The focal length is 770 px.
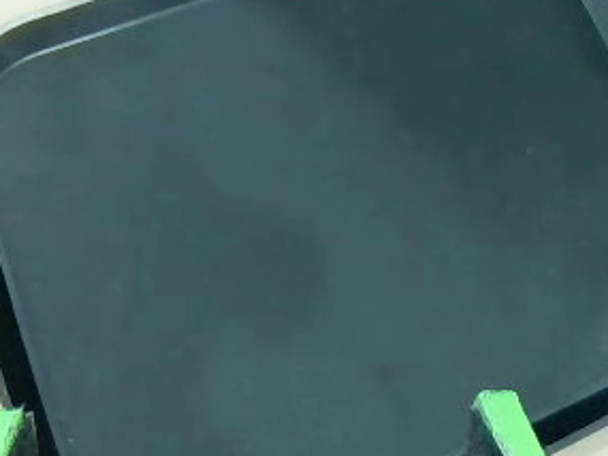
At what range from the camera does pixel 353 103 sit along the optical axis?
0.352 m

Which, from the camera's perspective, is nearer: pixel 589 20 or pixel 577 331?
pixel 577 331

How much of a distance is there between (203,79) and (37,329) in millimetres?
134

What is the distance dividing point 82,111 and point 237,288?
10.6 centimetres

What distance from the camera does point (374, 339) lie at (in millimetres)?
325

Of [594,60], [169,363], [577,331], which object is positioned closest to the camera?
[169,363]

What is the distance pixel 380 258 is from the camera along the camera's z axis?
0.335 meters

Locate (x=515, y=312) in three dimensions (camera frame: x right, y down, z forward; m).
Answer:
(0.095, 0.038, 0.336)

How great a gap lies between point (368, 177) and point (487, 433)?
0.222 metres

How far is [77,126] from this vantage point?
13.10 inches

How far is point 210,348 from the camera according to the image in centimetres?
31.6

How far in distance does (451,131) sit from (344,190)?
6.0 cm

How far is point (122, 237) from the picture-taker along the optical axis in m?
0.323

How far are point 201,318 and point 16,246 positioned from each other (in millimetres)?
86

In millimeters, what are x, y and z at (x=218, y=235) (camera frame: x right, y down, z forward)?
(-36, 3, 329)

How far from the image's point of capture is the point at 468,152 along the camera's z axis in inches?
13.89

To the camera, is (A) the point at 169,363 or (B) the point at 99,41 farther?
(B) the point at 99,41

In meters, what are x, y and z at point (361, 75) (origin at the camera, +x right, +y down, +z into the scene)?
(0.027, -0.071, 0.356)

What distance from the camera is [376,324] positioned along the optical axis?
0.327 m

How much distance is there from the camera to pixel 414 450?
1.035ft

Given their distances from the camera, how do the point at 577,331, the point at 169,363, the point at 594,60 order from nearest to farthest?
1. the point at 169,363
2. the point at 577,331
3. the point at 594,60

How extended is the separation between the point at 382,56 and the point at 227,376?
0.541 ft

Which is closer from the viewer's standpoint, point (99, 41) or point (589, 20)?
point (99, 41)
